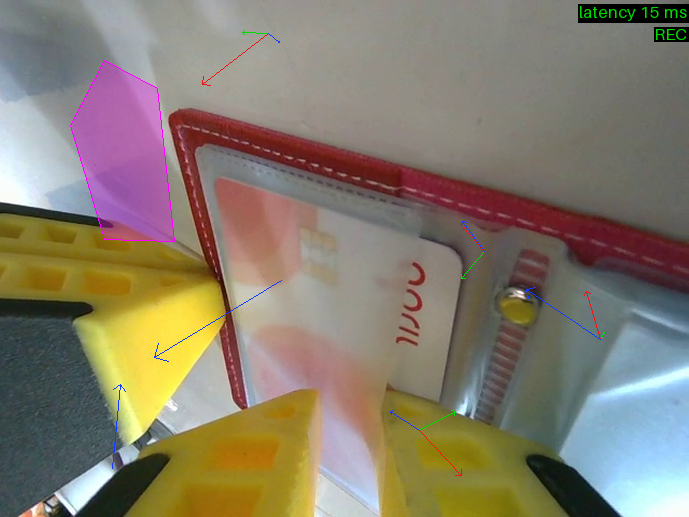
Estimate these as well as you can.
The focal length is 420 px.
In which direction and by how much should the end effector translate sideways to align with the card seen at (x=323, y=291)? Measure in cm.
left 0.5 cm
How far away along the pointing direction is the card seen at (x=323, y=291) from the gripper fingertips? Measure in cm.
0.9 cm
